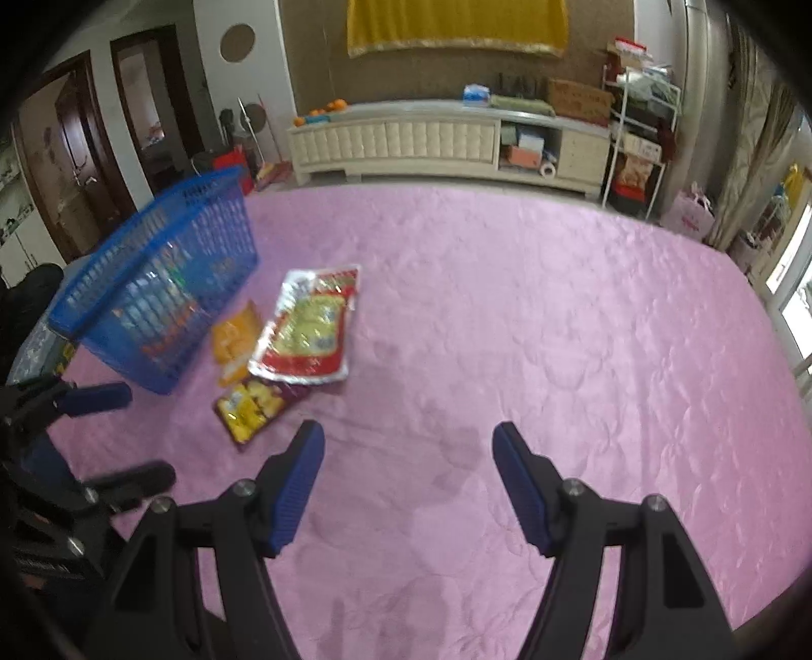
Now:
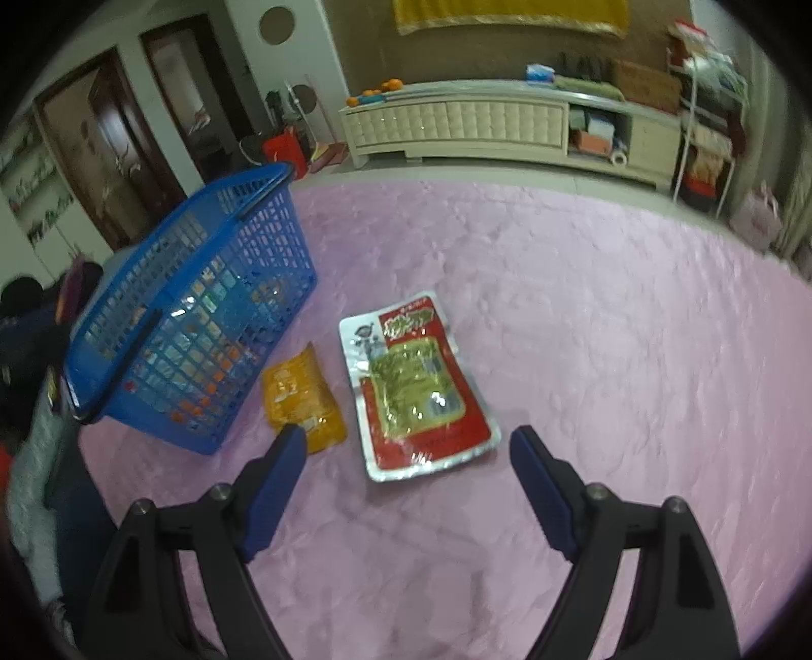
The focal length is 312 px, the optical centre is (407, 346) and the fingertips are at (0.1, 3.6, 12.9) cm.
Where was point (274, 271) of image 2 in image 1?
[223, 253]
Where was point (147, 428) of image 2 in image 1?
[118, 357]
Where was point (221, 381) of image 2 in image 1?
[179, 331]
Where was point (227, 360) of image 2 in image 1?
[184, 315]
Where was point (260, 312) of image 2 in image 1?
[212, 280]
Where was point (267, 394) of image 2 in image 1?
[215, 340]
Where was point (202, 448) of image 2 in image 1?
[161, 387]
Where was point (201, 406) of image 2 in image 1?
[162, 349]
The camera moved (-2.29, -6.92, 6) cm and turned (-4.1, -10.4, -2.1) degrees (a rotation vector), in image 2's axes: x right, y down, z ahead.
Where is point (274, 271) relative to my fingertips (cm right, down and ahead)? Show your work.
Same point in image 1: (223, 253)
Lens distortion: too large to triangulate
Estimated depth: about 24.7 cm
Right of the camera: about -11.5 cm
Down from the camera: about -6.5 cm
Offset = (right, down, depth) - fingertips = (-11.5, -6.5, 24.7) - (0.1, 3.6, 12.9) = (-11.6, -10.1, 11.8) cm
Would closing now pinch that exact spot? no
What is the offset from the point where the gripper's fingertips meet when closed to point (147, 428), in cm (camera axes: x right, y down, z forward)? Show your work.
Same point in image 1: (118, 357)
Lens distortion: too large to triangulate
Estimated depth: about 15.3 cm
Right of the camera: about -17.9 cm
Down from the camera: about 5.6 cm
Offset = (right, down, depth) - fingertips = (-17.9, 5.6, 15.3) - (0.1, 3.6, 12.9) = (-18.0, 2.0, 2.4) cm
Would closing now pinch that exact spot? no
